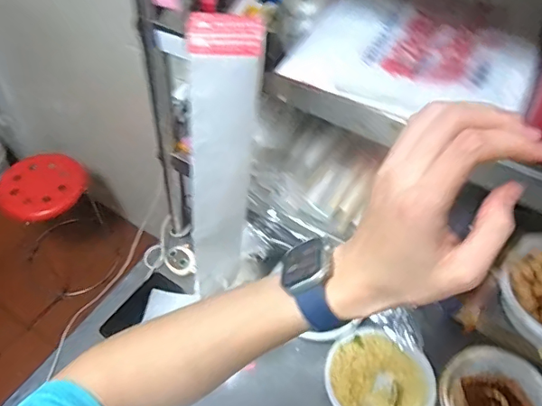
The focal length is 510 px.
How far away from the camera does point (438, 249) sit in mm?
294

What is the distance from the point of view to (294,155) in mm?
796

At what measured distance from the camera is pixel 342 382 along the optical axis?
0.819 m

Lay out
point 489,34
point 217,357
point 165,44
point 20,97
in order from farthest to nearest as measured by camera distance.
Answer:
point 20,97, point 165,44, point 489,34, point 217,357

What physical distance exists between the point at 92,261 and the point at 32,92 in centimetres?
75.3

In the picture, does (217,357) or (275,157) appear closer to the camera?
(217,357)

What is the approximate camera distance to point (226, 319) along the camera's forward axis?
37.3cm

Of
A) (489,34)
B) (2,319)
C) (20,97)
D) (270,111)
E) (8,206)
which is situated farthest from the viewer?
(20,97)

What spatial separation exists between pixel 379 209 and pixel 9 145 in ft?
6.926

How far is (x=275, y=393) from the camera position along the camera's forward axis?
850 mm

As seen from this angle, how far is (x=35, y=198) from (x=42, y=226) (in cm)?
35.9

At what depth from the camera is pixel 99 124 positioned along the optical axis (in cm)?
206.0

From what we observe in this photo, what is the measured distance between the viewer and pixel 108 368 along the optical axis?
0.388 m

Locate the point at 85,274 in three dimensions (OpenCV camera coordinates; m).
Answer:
(-0.683, 0.264, 1.853)

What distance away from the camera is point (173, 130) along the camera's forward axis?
845 mm

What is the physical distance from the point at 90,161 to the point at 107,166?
70mm

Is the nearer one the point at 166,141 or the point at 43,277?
the point at 166,141

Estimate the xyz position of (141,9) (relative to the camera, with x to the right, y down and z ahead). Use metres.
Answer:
(-0.171, -0.254, 0.674)

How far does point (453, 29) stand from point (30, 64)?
1847 millimetres

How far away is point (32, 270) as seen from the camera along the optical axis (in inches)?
72.89

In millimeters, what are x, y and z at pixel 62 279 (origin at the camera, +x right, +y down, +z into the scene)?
(-764, 280, 1845)

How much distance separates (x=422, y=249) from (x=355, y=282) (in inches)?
2.30

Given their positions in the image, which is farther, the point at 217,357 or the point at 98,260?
the point at 98,260
